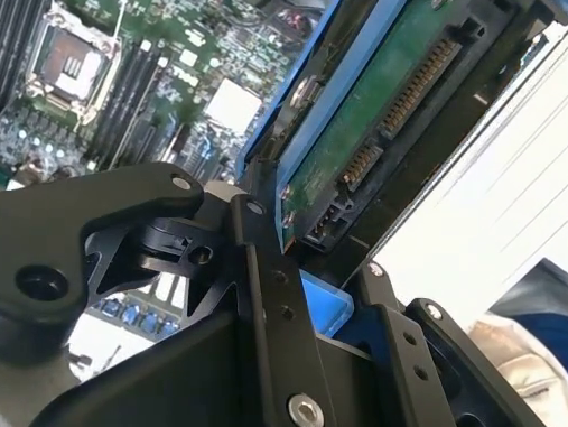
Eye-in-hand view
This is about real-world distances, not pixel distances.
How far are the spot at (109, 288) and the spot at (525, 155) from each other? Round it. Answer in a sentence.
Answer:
A string stretched from the spot at (109, 288) to the spot at (525, 155) would measure 0.56 m.
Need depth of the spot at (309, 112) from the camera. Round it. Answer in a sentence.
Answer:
Along the camera's viewing axis, the spot at (309, 112) is 0.15 m out.
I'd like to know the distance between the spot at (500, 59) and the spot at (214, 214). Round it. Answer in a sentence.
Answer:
As the crow flies, the spot at (500, 59) to the spot at (214, 214) is 0.08 m.
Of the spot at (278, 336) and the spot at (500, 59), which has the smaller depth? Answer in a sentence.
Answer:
Between the spot at (278, 336) and the spot at (500, 59), the one more in the foreground is the spot at (278, 336).
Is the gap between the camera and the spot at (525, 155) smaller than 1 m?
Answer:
yes
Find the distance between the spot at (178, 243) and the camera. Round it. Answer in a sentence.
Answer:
The spot at (178, 243) appears at a camera distance of 0.11 m.
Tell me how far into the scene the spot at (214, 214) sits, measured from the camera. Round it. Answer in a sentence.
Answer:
Looking through the camera, the spot at (214, 214) is about 0.12 m away.
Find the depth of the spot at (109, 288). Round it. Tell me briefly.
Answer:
The spot at (109, 288) is at a depth of 0.09 m.
